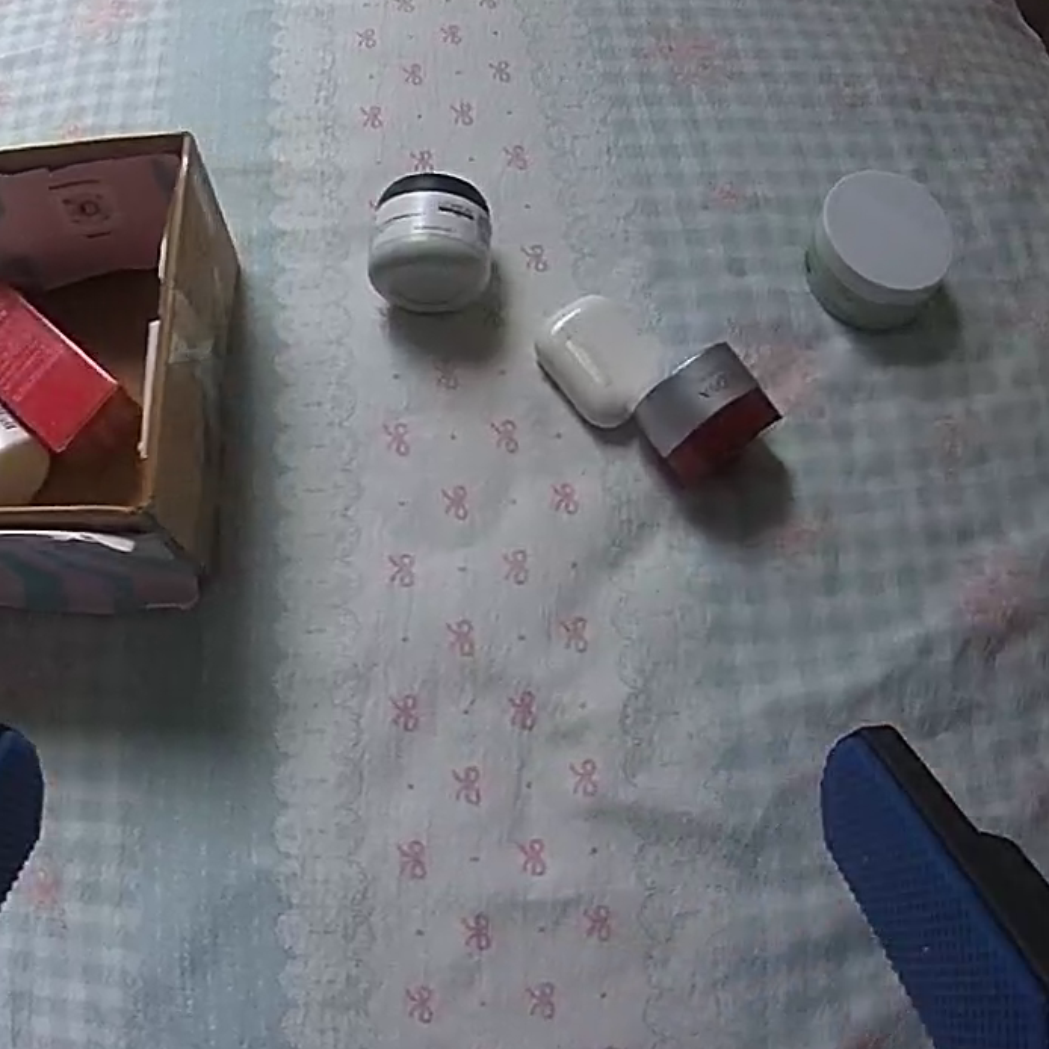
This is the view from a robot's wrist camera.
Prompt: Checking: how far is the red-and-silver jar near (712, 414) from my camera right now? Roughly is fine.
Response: 0.36 m

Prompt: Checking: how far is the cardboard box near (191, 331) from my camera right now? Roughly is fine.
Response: 0.35 m

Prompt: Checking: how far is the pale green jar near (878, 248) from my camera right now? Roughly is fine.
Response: 0.38 m

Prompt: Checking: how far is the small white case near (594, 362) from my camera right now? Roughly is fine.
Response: 0.40 m

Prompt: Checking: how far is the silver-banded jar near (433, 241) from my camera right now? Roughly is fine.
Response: 0.39 m

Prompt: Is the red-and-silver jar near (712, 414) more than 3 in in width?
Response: No

